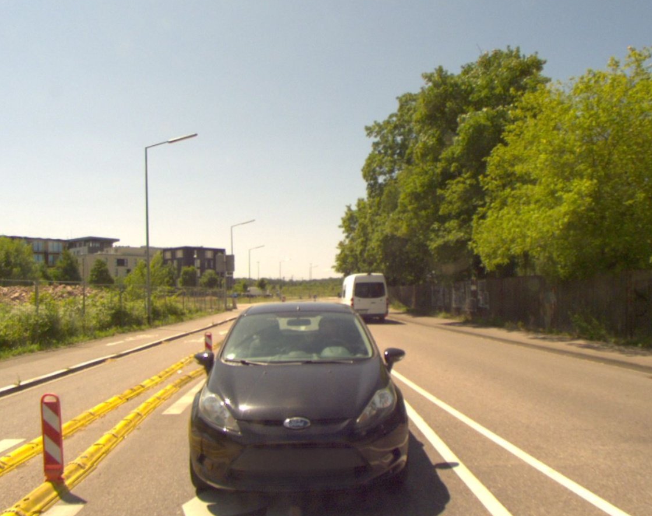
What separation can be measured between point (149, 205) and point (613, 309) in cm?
1903

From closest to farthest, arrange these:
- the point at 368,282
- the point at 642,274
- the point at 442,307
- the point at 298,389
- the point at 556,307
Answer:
the point at 298,389, the point at 642,274, the point at 556,307, the point at 368,282, the point at 442,307

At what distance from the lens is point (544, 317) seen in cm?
1963

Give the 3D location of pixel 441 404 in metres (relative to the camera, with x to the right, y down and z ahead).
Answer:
(1.71, 2.20, 7.81)

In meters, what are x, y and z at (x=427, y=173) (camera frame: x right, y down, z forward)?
(4.60, -3.77, 24.86)

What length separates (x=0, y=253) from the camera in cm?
6340

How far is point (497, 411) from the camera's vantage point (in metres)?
7.42

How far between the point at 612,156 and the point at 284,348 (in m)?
12.7

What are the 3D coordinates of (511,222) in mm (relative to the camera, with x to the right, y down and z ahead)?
(6216, -1144, 18252)

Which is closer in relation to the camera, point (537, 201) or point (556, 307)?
point (537, 201)

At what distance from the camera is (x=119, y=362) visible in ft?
44.5

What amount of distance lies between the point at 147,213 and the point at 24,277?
4803 centimetres

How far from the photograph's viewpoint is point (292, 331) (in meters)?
5.13

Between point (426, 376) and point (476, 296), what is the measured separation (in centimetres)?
1601

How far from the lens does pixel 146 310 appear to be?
2601 cm

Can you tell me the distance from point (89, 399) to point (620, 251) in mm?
12943

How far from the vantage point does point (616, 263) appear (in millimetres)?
15803

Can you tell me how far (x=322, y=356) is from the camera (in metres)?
5.59

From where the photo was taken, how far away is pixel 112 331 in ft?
64.7

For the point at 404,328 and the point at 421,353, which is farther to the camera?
the point at 404,328

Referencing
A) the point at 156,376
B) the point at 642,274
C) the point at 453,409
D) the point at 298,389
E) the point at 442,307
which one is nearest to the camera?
the point at 298,389

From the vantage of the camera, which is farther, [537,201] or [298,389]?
[537,201]

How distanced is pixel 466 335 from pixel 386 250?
45.6ft
